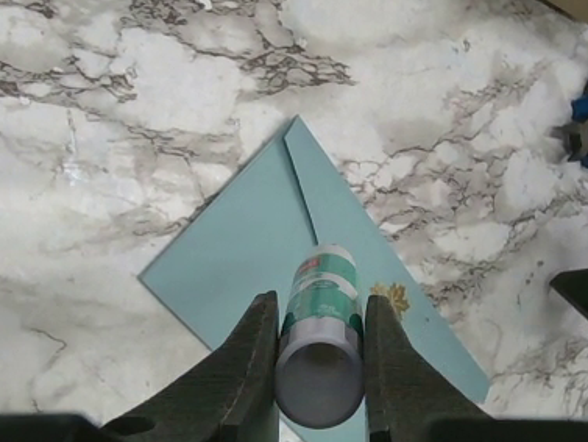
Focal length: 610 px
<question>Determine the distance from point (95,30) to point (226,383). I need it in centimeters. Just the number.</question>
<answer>20.2</answer>
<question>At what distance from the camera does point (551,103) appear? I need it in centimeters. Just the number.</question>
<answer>44.5</answer>
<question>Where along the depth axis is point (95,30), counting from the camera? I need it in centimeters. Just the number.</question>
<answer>25.3</answer>
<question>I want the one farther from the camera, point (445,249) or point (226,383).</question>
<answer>point (445,249)</answer>
